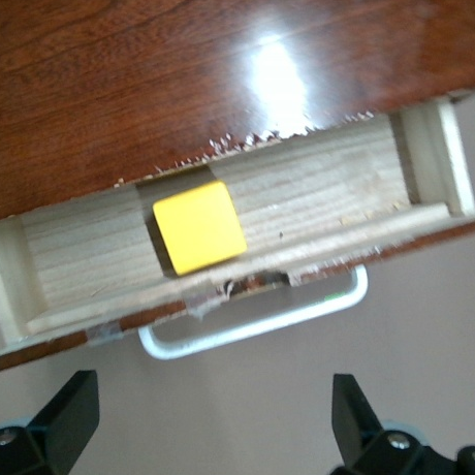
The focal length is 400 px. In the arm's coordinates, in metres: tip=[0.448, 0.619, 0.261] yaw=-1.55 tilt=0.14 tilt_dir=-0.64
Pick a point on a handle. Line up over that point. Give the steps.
Handle: at (254, 324)
Where the gripper would land: (211, 293)
Error right in the image ≈ 0.029 m
Error up in the image ≈ -0.003 m
Image right, in the arm's axes = (cos(yaw), sin(yaw)) = (cos(-1.55), sin(-1.55)) = (0.021, -1.000)
Image up, in the arm's axes = (-sin(yaw), cos(yaw)) = (1.000, 0.021)
Move = error right · image right + error up · image up = 0.029 · (0.021, -1.000) + (-0.003) · (1.000, 0.021) = (-0.002, -0.029) m
New position = tip + move = (0.448, 0.619) + (-0.002, -0.029) = (0.446, 0.590) m
Length of the move = √((-0.002)² + (-0.029)²) = 0.029 m
Lined up before the move (within 0.02 m)? 0.029 ≥ 0.02, so no
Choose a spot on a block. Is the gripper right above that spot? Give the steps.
Block: at (200, 227)
Where the gripper would land: (211, 293)
Error right in the image ≈ -0.008 m
Error up in the image ≈ 0.066 m
Image right, in the arm's axes = (cos(yaw), sin(yaw)) = (cos(-1.55), sin(-1.55)) = (0.021, -1.000)
Image up, in the arm's axes = (-sin(yaw), cos(yaw)) = (1.000, 0.021)
Move = error right · image right + error up · image up = -0.008 · (0.021, -1.000) + 0.066 · (1.000, 0.021) = (0.066, 0.009) m
New position = tip + move = (0.448, 0.619) + (0.066, 0.009) = (0.514, 0.628) m
Length of the move = √(0.066² + 0.009²) = 0.067 m
Lined up (within 0.02 m)? 0.067 ≥ 0.02, so no
